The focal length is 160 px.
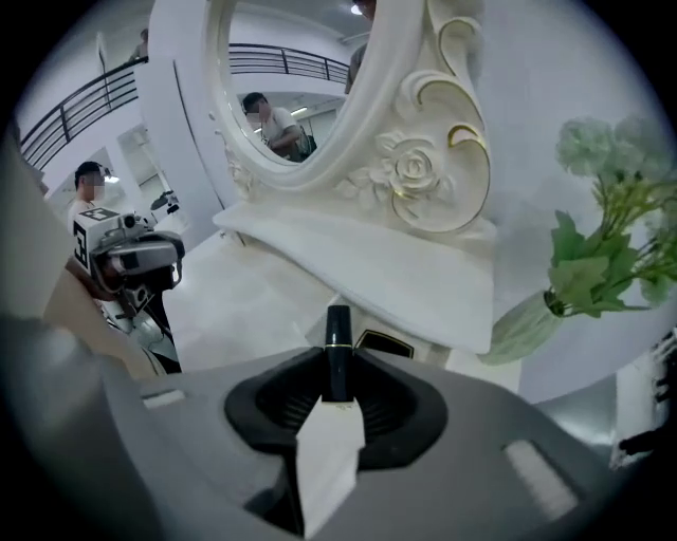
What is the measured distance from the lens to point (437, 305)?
0.142 m

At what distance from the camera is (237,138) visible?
12.07 inches

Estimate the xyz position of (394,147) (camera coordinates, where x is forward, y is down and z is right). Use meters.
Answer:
(0.156, -0.143, 0.063)

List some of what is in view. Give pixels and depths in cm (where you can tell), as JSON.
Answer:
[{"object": "raised shelf", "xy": [360, 264], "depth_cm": 19.7}, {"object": "slim black lipstick tube", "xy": [336, 355]}, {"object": "small white box", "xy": [425, 350], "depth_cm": 17.5}]

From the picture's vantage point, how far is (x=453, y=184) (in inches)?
5.70

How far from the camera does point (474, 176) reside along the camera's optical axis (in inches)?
4.89

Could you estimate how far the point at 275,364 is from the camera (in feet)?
0.244

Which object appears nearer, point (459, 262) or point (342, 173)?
point (459, 262)

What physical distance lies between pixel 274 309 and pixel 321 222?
0.603 ft

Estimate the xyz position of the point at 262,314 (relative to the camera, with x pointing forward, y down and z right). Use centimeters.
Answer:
(27.3, 8.4, -14.4)

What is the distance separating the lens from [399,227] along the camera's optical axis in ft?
0.758

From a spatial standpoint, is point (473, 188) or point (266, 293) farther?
point (266, 293)

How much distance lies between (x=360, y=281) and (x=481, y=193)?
16.8 cm

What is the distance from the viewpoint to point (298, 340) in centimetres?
23.0

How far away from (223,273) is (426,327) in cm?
47.4

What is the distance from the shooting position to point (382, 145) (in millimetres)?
165

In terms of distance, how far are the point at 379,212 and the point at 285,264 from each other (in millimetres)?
242

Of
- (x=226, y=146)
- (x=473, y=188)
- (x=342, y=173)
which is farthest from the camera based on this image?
(x=226, y=146)
